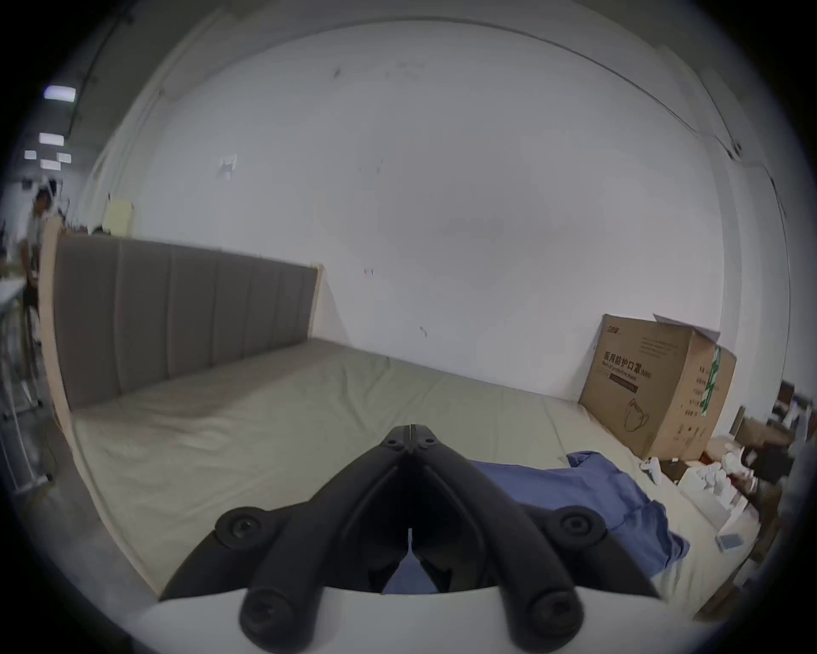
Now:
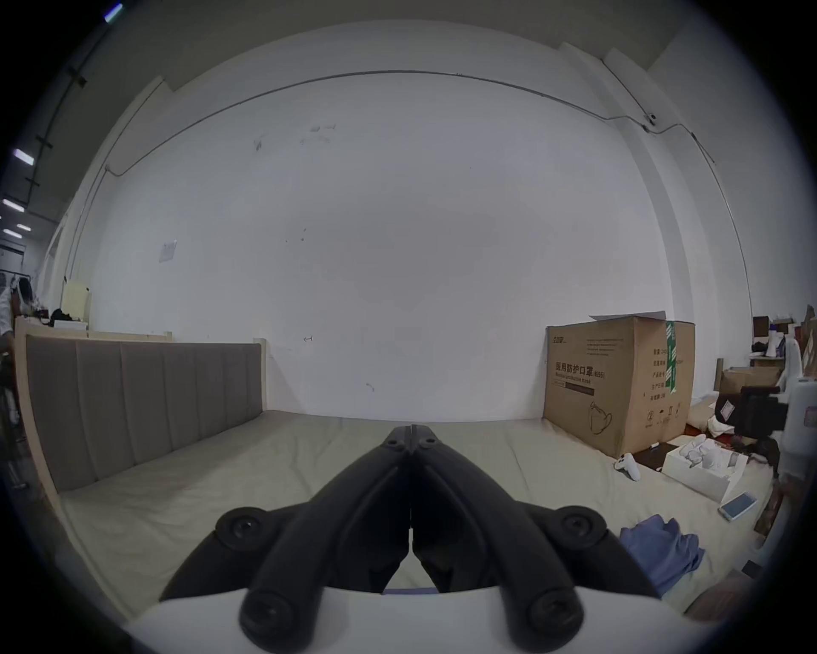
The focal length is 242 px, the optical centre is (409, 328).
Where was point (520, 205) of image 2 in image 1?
[602, 187]
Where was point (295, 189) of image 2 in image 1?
[374, 122]
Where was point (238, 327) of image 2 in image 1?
[295, 251]
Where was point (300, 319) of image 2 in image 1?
[363, 251]
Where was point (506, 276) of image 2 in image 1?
[577, 253]
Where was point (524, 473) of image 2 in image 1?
[563, 449]
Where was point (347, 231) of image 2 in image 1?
[426, 172]
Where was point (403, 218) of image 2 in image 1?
[486, 170]
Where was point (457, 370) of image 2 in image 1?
[512, 333]
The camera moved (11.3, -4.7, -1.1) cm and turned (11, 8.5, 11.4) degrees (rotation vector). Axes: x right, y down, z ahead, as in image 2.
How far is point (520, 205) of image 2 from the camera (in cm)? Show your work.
In image 1: (602, 187)
Lens distortion: too large to triangulate
Depth ≈ 121.8 cm
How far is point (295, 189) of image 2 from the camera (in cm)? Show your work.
In image 1: (374, 122)
Lens distortion: too large to triangulate
Depth ≈ 122.2 cm
